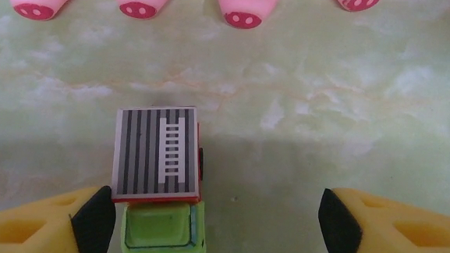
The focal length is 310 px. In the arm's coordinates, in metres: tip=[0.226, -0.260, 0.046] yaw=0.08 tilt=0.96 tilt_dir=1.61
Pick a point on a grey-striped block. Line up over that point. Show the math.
Grey-striped block: at (157, 155)
Going straight down, the gripper lands at: (213, 195)
Error right in the picture ~ -0.019 m
Error up in the picture ~ 0.008 m
Picture right, in the arm's axes = (cos(yaw), sin(yaw)) = (cos(0.08), sin(0.08)) = (0.997, 0.080)
Picture up, in the arm's axes = (-sin(yaw), cos(yaw)) = (-0.080, 0.997)
Move = error right * picture right + error up * picture up = -0.019 * (0.997, 0.080) + 0.008 * (-0.080, 0.997) = (-0.020, 0.006) m
Goal = tip + move = (0.226, -0.260) + (-0.020, 0.006) = (0.206, -0.254) m
Distance to move = sqrt((-0.020)**2 + 0.006**2) = 0.021 m
Lined up before the move (within 0.02 m)? 0.021 >= 0.02, so no
